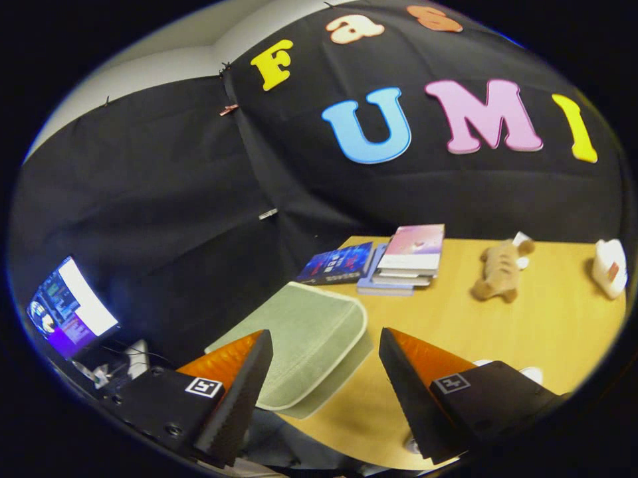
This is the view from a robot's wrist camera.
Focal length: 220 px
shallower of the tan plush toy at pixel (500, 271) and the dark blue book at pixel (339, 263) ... the tan plush toy
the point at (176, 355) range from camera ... 688 millimeters
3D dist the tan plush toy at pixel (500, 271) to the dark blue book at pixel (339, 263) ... 505 millimeters
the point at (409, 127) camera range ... 643 millimeters
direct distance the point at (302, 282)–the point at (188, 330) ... 612 millimeters
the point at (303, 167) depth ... 1056 millimeters
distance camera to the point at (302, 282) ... 767 millimeters
